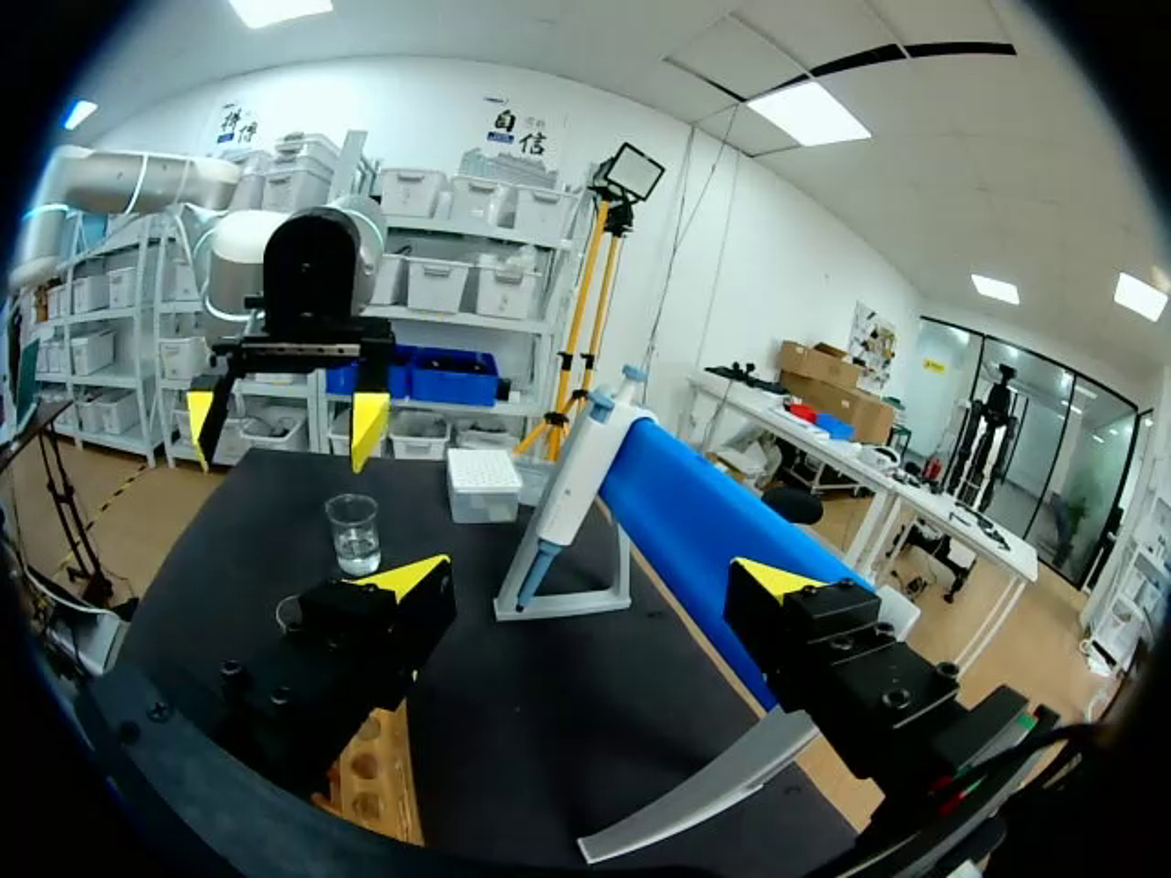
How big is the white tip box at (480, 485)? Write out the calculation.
Real size ~ 11.2 cm
Edge pixels: (447, 485), (522, 485)
Size in the image = 522 - 447 = 75 px
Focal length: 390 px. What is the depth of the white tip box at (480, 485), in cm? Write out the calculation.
Distance from the camera = focal length * real size / size in the image = 390 * 11.2 / 75 = 58.2 cm
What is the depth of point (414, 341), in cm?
207.9
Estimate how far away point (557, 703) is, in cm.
29.6
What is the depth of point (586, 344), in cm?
240.6
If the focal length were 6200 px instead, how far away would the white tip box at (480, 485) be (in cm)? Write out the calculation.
Distance from the camera = focal length * real size / size in the image = 6200 * 11.2 / 75 = 925.9 cm
